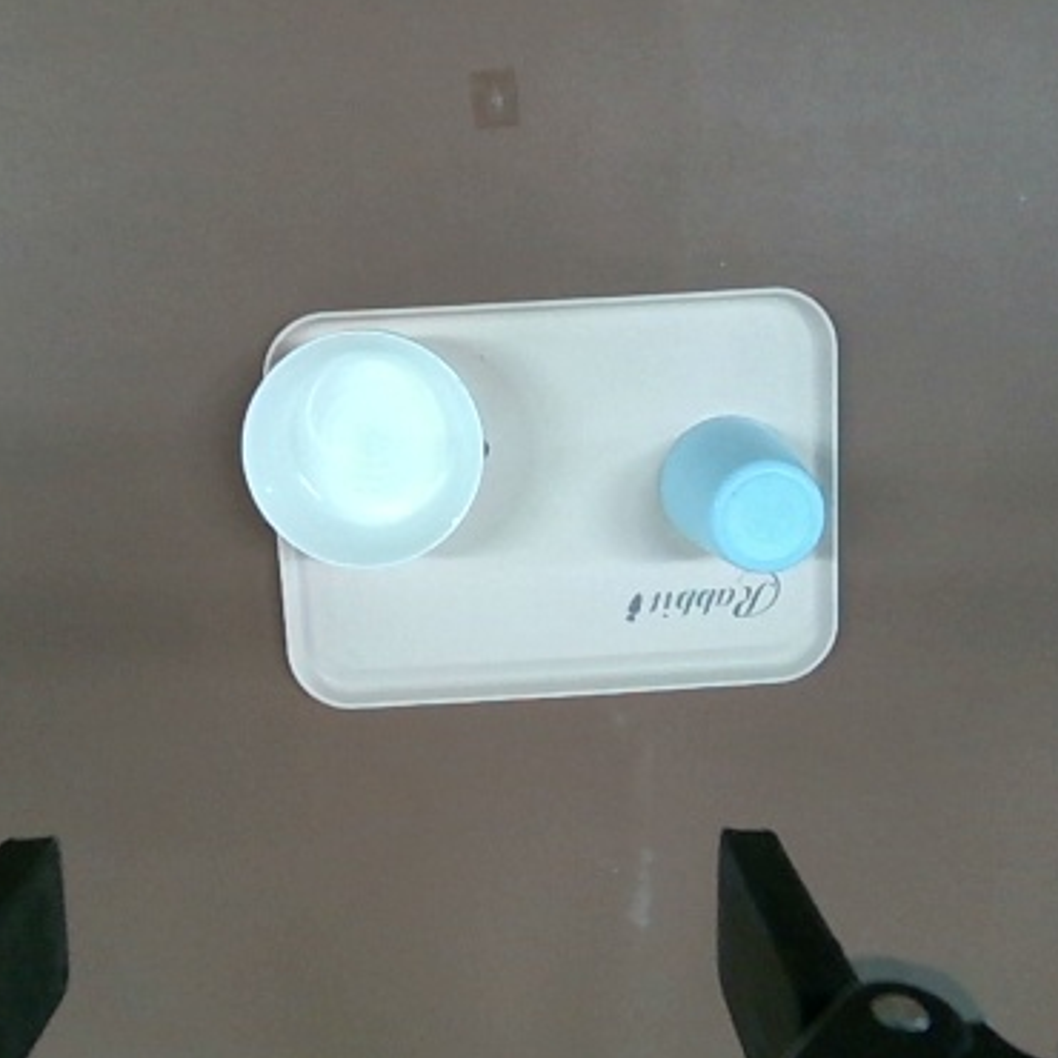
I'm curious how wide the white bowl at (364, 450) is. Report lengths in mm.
Approx. 119 millimetres.
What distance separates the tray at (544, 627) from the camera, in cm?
Approx. 61.8 centimetres.
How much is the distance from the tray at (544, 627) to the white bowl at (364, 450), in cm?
Approx. 14.3 centimetres.
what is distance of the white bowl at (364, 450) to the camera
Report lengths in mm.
Approx. 584 millimetres.
